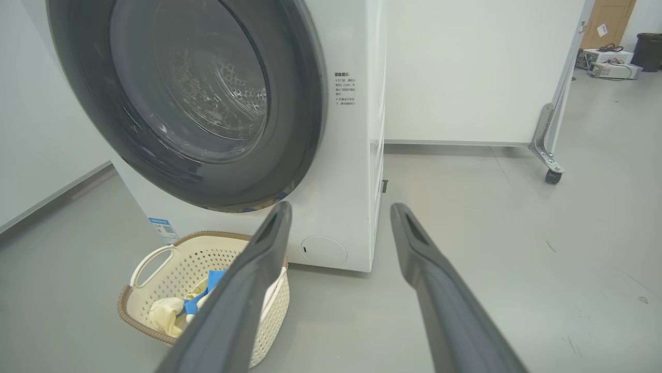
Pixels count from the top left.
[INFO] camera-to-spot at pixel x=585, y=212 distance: 71 cm
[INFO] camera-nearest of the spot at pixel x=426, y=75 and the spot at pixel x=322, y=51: The spot at pixel x=322, y=51
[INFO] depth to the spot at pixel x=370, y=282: 59 cm
